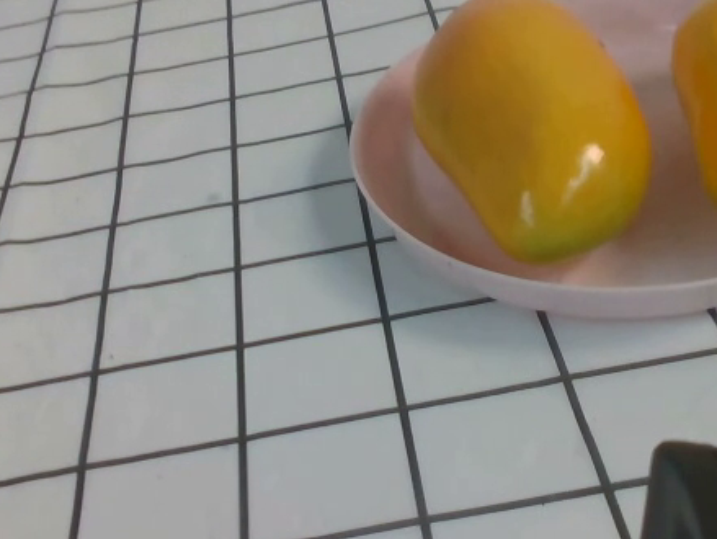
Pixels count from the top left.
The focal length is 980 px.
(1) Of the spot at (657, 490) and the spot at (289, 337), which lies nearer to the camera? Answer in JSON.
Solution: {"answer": "spot at (657, 490)"}
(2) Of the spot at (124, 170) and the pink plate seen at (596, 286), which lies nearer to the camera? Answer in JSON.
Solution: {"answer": "pink plate seen at (596, 286)"}
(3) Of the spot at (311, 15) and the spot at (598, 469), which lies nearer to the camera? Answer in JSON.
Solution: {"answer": "spot at (598, 469)"}
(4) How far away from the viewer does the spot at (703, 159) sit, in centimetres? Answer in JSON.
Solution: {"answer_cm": 30.2}
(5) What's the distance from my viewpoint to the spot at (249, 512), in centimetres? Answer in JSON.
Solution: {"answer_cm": 26.6}
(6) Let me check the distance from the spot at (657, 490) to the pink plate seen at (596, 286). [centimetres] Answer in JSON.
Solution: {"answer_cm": 20.7}
